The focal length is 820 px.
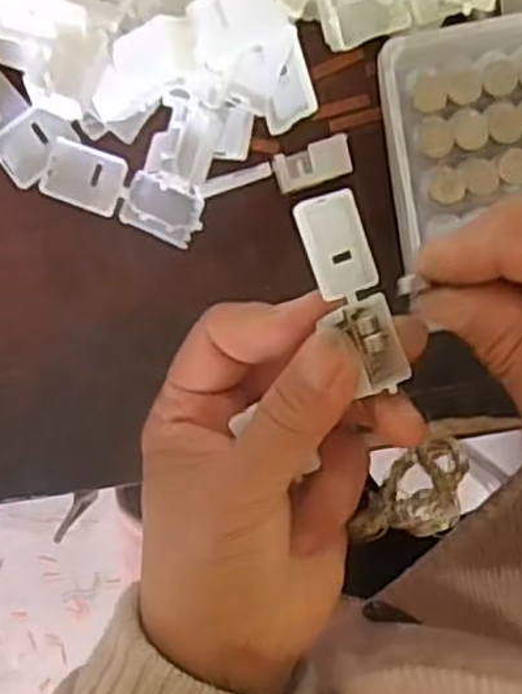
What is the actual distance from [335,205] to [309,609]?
124mm

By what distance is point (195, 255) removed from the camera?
1.009 feet

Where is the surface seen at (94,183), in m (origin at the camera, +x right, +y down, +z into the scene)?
(-0.058, -0.055, 0.297)

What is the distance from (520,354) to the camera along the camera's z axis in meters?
0.216

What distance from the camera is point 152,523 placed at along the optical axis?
0.842 ft

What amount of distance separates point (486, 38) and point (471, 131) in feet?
0.104

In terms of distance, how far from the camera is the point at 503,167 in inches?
11.25

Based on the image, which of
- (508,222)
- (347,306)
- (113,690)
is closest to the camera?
(508,222)

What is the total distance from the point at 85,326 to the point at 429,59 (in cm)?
15.0

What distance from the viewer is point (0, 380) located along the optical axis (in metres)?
0.311

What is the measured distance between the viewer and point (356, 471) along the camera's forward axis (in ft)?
0.857

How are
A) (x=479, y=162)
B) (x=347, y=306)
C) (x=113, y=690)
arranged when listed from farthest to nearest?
1. (x=479, y=162)
2. (x=113, y=690)
3. (x=347, y=306)

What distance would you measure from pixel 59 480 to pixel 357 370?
0.140 meters

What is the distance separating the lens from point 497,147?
28.7cm

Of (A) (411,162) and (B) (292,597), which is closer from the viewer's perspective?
(B) (292,597)

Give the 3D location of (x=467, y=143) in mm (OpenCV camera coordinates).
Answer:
(68, -65, 288)

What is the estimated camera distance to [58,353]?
312 mm

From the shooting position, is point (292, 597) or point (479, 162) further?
point (479, 162)

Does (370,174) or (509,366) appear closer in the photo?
(509,366)

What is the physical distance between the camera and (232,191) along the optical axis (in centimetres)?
30.0

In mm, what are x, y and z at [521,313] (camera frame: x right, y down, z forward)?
(66, -8, 214)

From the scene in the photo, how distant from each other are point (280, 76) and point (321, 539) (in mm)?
147

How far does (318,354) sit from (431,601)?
19.1 centimetres
